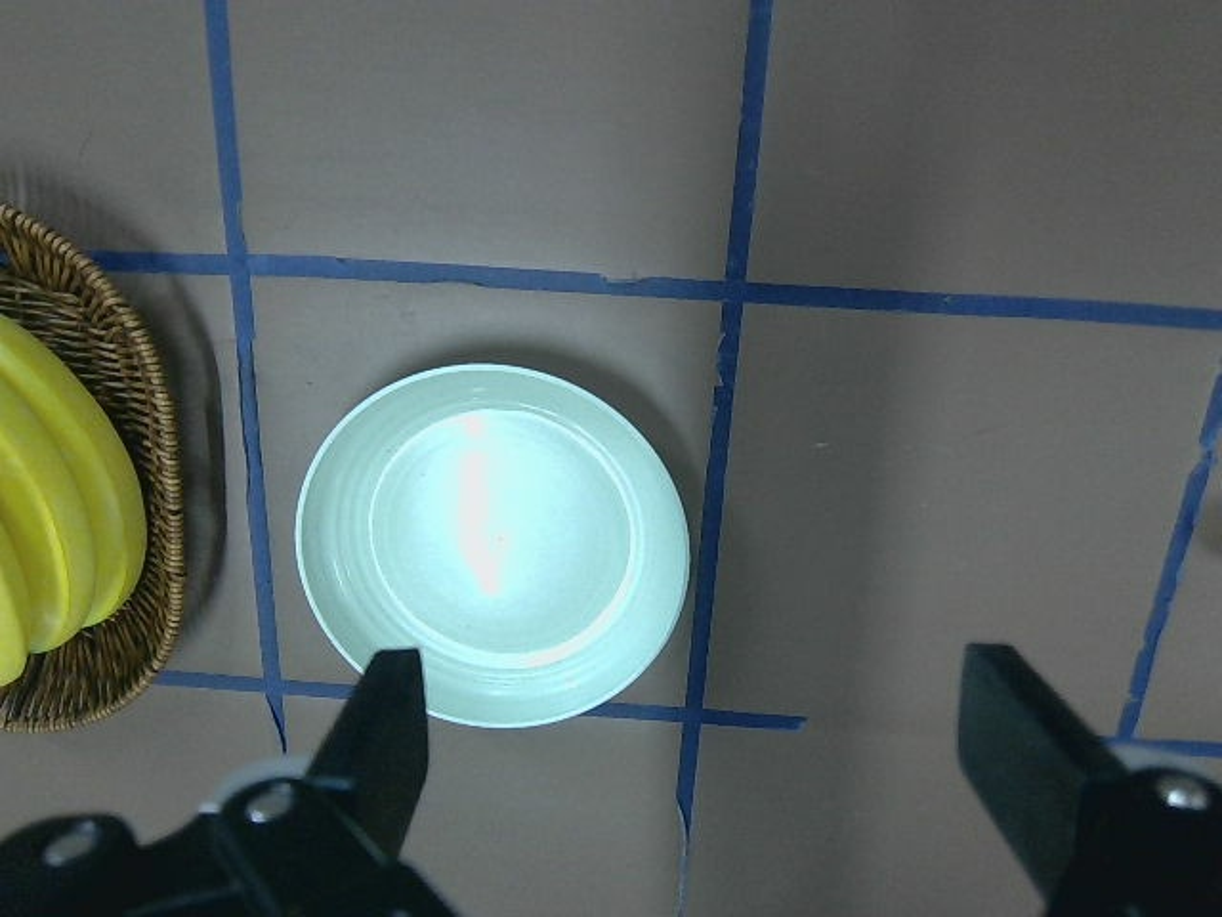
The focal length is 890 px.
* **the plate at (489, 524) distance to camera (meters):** 0.458
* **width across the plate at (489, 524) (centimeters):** 19.5
